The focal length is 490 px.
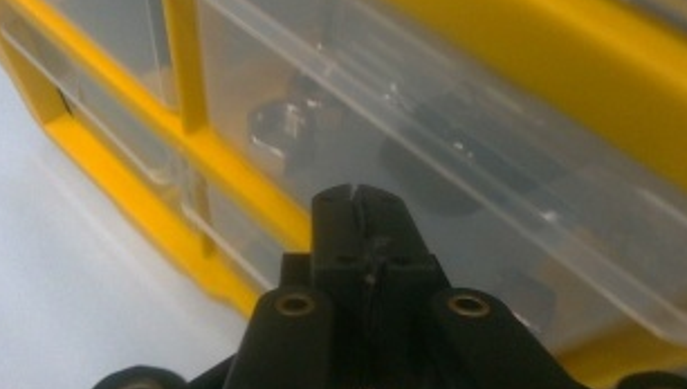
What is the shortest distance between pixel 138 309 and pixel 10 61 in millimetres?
133

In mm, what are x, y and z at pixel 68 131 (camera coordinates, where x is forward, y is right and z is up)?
(256, -151, 35)

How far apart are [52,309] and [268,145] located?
16.8cm

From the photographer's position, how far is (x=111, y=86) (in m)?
0.16

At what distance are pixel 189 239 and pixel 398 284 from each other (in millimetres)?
176

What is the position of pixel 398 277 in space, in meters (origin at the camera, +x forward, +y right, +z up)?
(0.081, 0.009, -0.014)

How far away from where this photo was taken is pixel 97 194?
26.7 centimetres

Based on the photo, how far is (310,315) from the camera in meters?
0.07

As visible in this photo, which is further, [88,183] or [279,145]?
[88,183]

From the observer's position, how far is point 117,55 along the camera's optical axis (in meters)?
0.16

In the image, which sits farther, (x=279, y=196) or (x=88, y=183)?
(x=88, y=183)

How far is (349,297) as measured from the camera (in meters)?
0.08

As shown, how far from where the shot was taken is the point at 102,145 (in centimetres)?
25.2

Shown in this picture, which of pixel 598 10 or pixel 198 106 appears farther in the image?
pixel 198 106

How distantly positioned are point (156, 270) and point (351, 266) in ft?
0.64

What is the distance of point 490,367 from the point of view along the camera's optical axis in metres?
0.06

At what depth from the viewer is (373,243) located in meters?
0.09
